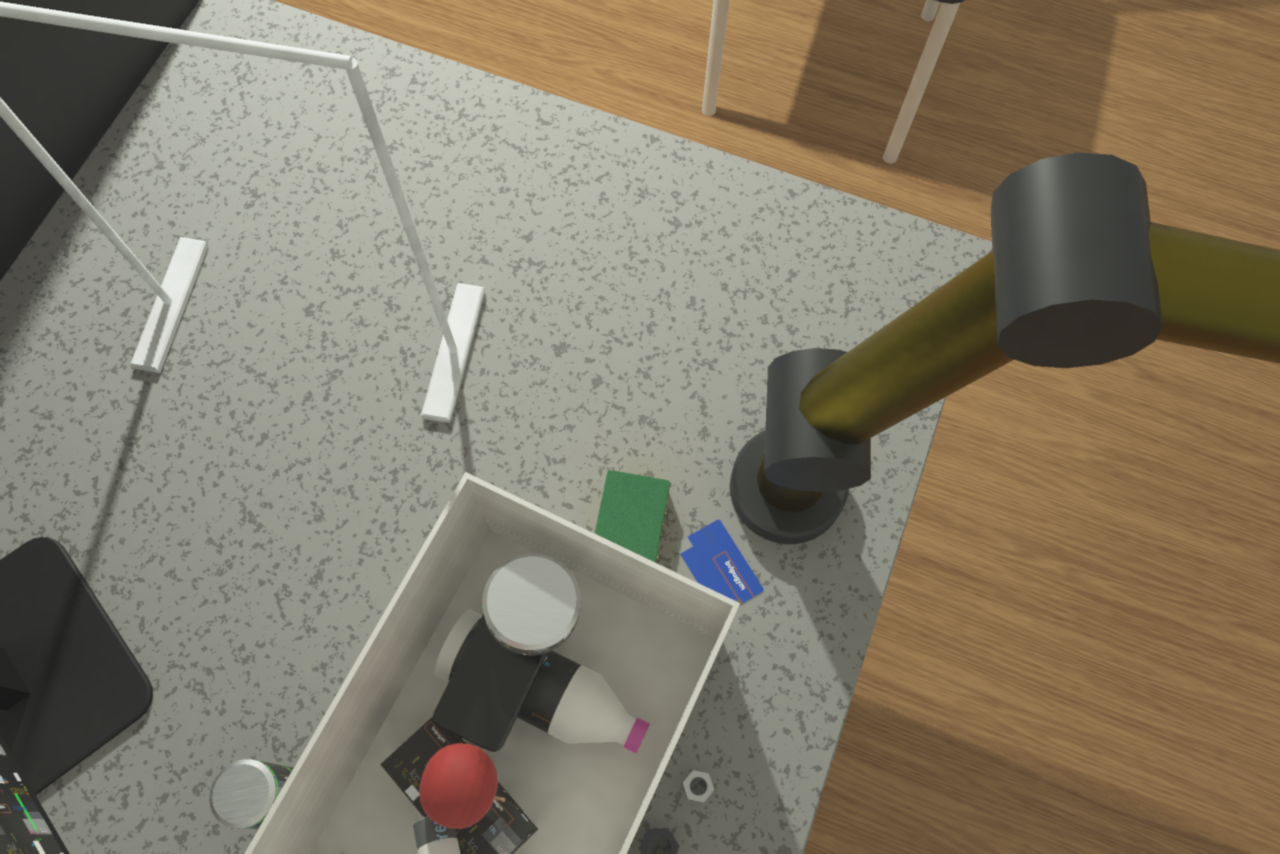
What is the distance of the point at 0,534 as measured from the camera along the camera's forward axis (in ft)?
3.435

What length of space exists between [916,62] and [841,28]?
17.6 centimetres

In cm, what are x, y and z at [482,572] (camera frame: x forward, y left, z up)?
(103.6, 15.7, -14.5)

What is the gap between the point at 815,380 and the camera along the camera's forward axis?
846 millimetres

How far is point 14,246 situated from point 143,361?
0.216 m

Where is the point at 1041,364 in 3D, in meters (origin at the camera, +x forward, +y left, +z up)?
(0.651, -0.252, 0.039)

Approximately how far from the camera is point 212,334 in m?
1.131

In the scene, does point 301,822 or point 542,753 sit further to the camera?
point 542,753

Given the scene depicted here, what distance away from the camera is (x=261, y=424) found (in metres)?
1.093

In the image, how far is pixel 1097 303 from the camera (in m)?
0.575

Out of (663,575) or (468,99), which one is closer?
(663,575)

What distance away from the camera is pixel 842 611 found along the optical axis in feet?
3.378

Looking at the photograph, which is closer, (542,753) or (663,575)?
(663,575)

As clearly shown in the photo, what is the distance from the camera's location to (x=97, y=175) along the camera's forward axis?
3.945 ft

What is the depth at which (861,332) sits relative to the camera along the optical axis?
1142 millimetres

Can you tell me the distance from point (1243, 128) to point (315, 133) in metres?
1.876

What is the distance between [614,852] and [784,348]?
540 mm
